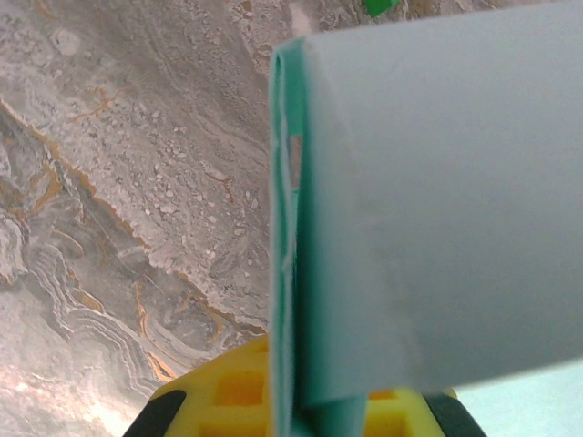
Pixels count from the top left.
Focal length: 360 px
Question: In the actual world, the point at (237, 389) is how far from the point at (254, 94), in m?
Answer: Roughly 0.154 m in a straight line.

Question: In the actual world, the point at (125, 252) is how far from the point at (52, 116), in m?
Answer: Roughly 0.067 m in a straight line.

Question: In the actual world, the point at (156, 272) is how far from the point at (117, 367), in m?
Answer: Roughly 0.050 m in a straight line.

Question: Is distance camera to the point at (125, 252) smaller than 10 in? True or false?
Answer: true

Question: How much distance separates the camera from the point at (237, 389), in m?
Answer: Roughly 0.070 m from the viewpoint.

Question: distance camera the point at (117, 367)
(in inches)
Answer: It's 6.9 in away.

